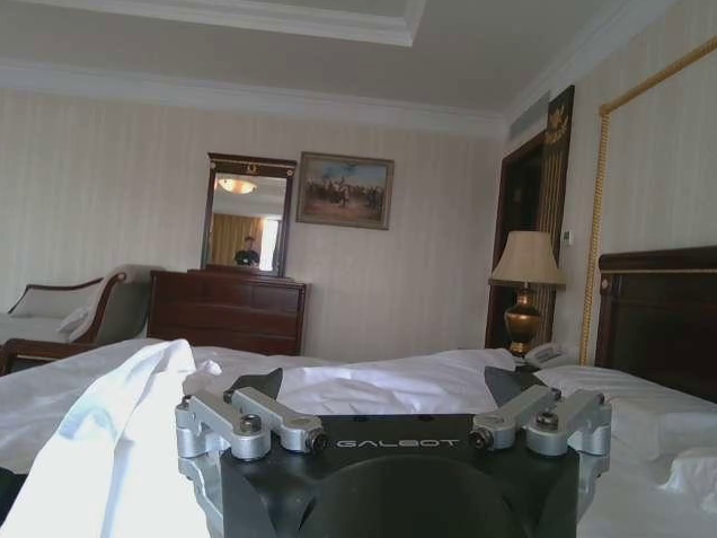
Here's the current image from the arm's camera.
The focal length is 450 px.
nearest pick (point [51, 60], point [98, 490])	point [98, 490]
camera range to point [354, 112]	3.79 m
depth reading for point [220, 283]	3.27 m
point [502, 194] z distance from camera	3.70 m
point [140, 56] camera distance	3.36 m
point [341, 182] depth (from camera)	3.77 m
